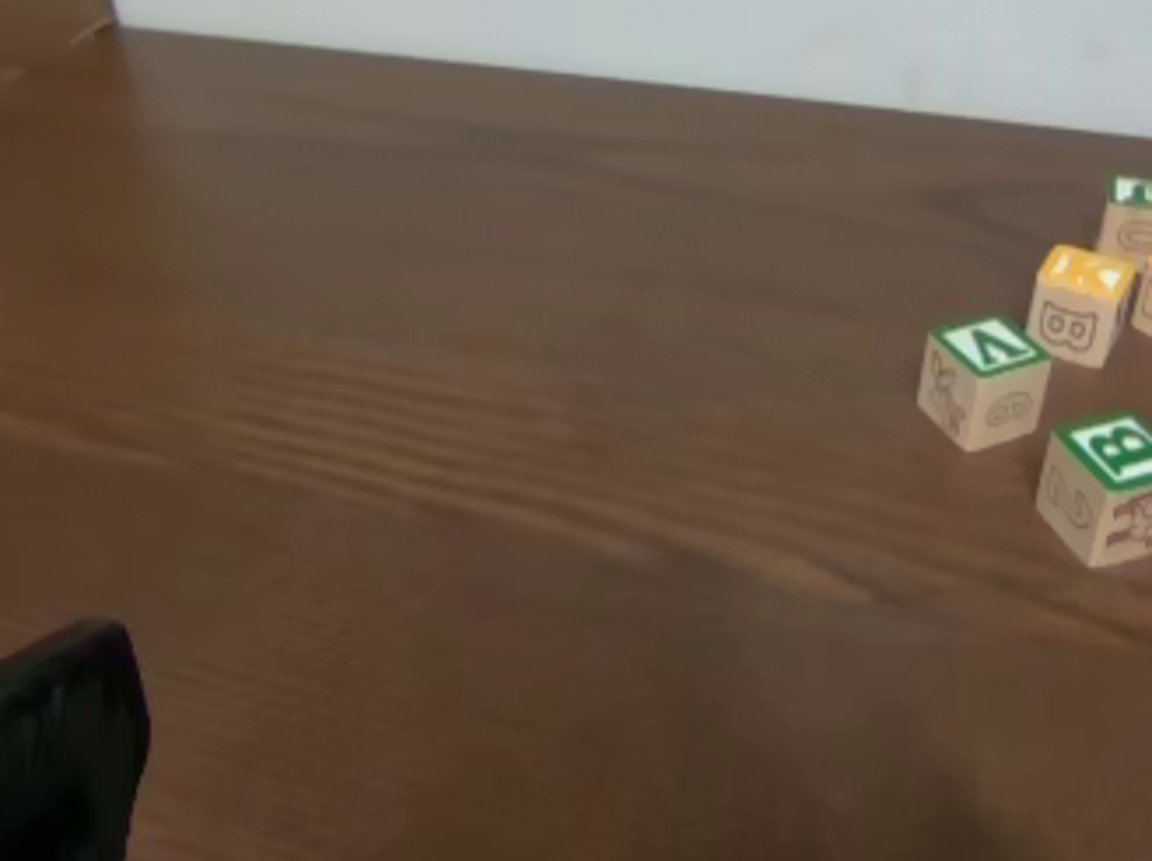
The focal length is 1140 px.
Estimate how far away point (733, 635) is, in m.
0.31
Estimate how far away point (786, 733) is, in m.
0.28
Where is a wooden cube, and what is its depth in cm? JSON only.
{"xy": [1118, 474], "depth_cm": 32.0}
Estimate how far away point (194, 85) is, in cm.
63.1
